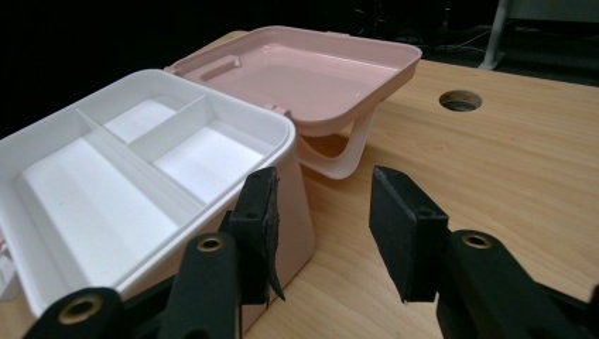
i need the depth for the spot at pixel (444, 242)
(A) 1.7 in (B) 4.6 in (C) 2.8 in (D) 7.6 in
(C) 2.8 in
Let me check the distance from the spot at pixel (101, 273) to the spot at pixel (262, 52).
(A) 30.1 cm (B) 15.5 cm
(A) 30.1 cm
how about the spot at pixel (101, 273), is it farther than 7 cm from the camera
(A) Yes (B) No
(A) Yes
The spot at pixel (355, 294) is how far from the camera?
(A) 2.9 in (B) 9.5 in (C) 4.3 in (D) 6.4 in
(B) 9.5 in
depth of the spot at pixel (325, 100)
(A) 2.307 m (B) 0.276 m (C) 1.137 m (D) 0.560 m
(B) 0.276 m
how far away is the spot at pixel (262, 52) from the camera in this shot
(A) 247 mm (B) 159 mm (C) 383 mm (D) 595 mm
(C) 383 mm
